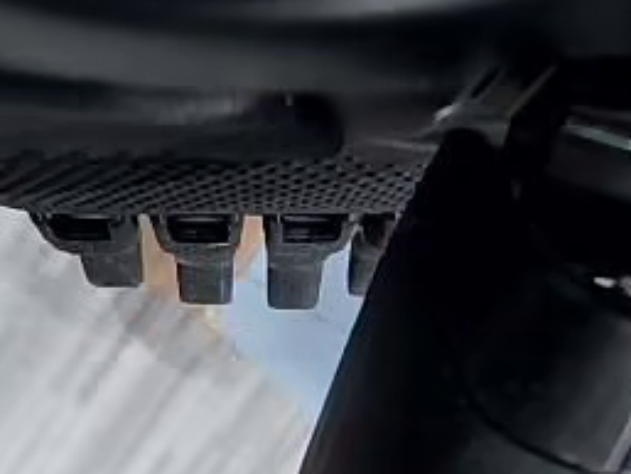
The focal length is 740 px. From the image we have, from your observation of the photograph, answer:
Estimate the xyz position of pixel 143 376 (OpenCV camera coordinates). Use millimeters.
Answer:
(-296, 240, 1236)

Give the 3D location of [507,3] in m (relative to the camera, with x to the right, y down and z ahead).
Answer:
(0.013, -0.015, 0.054)

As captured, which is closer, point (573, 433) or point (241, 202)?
point (573, 433)

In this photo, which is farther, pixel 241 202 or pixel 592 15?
pixel 241 202

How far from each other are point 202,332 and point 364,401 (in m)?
1.28

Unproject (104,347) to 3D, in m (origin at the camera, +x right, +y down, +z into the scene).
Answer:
(-0.328, 0.171, 1.117)

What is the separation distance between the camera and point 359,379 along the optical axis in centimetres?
6.3

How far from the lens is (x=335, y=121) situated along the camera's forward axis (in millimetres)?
65

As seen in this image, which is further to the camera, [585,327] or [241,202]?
[241,202]

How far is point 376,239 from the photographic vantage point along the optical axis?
14.9 centimetres

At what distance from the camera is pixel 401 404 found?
59mm

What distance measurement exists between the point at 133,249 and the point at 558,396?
0.11m

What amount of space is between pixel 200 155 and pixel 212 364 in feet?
4.50

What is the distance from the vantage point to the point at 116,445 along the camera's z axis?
1267mm

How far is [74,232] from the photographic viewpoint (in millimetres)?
131

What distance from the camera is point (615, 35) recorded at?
0.184 ft

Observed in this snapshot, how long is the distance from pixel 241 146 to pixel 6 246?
2.930ft

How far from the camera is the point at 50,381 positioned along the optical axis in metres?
1.05

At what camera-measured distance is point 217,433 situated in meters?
1.55

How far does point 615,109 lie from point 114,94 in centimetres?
3.8
